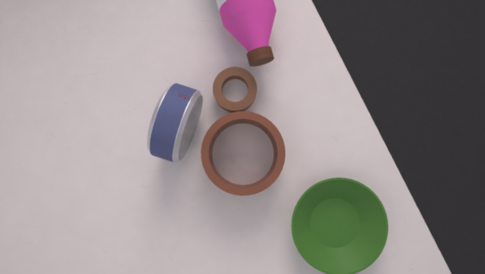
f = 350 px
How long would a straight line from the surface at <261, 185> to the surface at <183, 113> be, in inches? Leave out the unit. 4.5
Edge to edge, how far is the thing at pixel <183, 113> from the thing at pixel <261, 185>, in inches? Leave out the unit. 0.7
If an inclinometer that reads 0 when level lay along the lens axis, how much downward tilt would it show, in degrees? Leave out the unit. 86
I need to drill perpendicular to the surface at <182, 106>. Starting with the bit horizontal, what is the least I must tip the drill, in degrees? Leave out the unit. 67
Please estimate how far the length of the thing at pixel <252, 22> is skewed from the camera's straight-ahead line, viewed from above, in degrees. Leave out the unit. 16
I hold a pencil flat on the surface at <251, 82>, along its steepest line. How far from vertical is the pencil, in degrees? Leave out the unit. 90
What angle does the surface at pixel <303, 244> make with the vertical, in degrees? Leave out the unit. 48
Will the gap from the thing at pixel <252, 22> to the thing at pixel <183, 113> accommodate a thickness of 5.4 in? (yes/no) No.
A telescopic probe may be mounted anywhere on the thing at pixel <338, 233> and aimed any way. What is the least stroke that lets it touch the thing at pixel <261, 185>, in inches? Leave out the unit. 1.4
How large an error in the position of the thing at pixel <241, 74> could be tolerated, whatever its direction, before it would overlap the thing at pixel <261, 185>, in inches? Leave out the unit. 0.2
